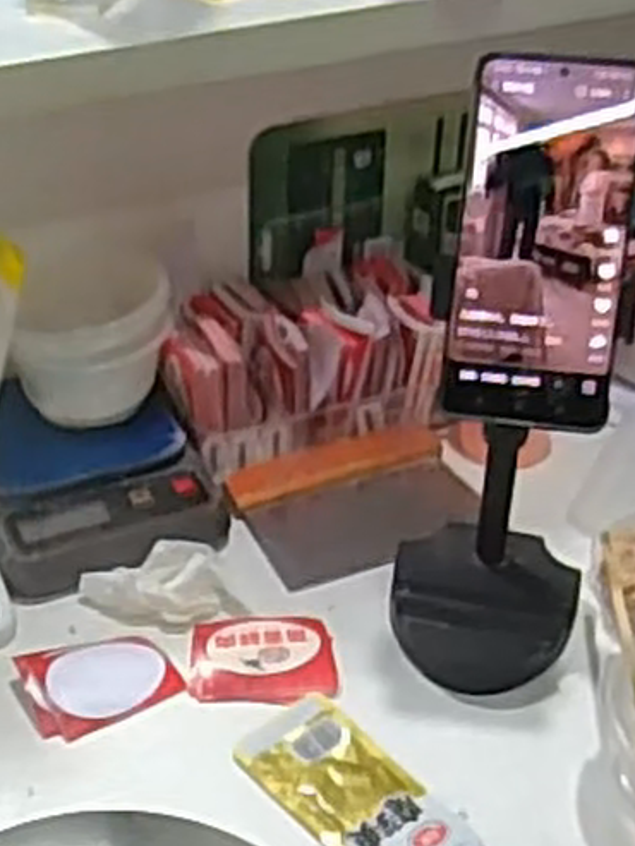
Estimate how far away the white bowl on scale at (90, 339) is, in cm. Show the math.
Edge pixels: (95, 250), (94, 428)
Actual span ≈ 11.9 cm
Span in the image = √((95 − 94)² + (428 − 250)²) = 178 px
Focal length ≈ 1260 px
Distance from the camera = focal length × actual span / span in the image = 1260 × 11.9 / 178 = 84.2 cm
